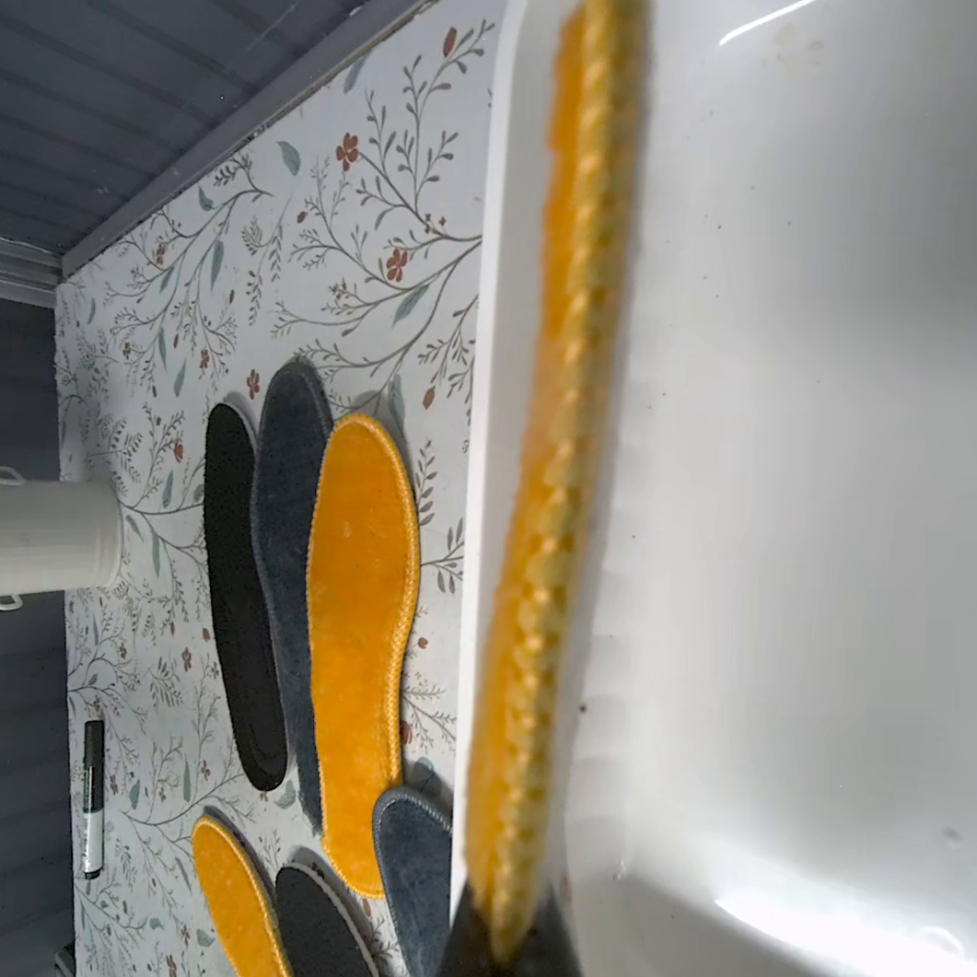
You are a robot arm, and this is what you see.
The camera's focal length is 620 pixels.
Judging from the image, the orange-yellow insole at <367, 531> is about 23.5 cm long.
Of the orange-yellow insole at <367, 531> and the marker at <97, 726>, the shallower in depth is the orange-yellow insole.
